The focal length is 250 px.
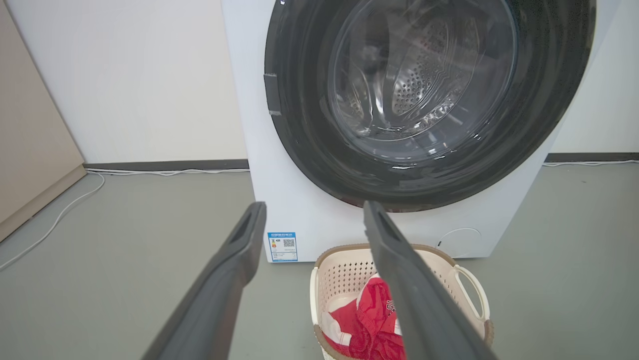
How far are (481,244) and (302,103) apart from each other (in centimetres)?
58.3

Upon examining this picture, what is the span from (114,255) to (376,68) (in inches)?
33.92

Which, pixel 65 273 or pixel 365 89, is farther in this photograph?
pixel 65 273

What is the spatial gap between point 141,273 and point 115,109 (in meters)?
0.72

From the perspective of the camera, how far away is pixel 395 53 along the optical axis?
0.42m

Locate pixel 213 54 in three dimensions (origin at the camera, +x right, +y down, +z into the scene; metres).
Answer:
(-0.372, -0.420, 0.869)

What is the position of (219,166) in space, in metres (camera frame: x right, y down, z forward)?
(-0.448, -0.024, 1.113)

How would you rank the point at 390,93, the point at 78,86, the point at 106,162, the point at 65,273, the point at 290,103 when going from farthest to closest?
the point at 106,162
the point at 78,86
the point at 65,273
the point at 390,93
the point at 290,103

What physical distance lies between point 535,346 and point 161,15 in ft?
4.43

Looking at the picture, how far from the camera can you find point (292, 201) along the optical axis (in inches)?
20.48

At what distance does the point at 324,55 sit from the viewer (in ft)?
1.26

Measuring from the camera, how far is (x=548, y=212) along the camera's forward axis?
2.643 ft

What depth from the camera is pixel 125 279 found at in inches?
24.57

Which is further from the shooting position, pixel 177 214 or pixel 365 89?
pixel 177 214

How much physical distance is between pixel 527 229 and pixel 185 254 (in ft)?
3.41

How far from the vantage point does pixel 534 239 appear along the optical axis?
71.1 centimetres

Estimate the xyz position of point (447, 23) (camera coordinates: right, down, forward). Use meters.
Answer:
(0.212, -0.241, 0.390)

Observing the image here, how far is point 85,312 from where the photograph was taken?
1.787 ft

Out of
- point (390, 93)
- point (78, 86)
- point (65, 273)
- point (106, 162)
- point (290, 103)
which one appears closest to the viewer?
point (290, 103)

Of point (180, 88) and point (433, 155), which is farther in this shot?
point (180, 88)

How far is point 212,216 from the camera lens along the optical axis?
821mm

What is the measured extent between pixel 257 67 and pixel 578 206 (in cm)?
115.5

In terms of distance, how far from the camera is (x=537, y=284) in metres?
0.59
